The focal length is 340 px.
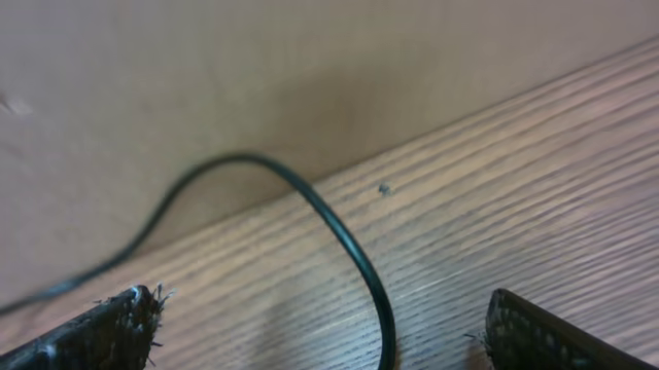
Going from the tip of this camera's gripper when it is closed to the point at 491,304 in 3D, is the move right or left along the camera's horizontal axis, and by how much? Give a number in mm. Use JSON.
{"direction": "right", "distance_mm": 47}

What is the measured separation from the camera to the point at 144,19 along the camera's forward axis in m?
0.115

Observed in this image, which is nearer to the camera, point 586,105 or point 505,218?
point 505,218

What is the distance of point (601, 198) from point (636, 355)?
0.068 m

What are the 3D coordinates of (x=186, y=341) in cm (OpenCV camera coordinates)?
(-7.1, 8.1, 16.9)

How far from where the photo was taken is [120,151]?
0.151 meters

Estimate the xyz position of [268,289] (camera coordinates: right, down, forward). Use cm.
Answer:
(-3.0, 5.5, 17.4)

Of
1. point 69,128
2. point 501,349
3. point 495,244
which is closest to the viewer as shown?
point 501,349

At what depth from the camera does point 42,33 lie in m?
0.109

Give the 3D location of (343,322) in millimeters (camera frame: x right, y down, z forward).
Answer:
(8, 66, 157)

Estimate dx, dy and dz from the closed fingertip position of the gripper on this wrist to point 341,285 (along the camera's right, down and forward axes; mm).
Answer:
(8, 16, 72)

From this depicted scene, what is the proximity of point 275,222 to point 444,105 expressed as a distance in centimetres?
12.2

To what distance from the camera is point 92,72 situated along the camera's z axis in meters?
0.122

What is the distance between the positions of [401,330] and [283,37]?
0.137 m

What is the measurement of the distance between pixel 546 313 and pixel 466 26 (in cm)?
13.8

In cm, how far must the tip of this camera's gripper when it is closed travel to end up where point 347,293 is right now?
7.2

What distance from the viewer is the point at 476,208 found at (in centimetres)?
17.2

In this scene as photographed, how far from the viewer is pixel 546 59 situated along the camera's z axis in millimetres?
199

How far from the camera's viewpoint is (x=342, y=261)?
0.568 feet

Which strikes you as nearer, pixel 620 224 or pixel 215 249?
pixel 620 224

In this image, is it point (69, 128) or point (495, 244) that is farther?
point (495, 244)

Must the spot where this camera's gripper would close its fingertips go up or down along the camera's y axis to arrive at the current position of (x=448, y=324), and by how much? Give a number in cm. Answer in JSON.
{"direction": "down", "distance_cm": 2.7}

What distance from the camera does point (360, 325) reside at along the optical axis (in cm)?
15.4

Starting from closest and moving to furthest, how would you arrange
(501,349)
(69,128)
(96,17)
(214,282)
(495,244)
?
(501,349) < (96,17) < (69,128) < (495,244) < (214,282)

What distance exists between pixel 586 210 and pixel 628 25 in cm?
13.1

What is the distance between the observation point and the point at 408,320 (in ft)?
0.495

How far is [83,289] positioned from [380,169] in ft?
0.636
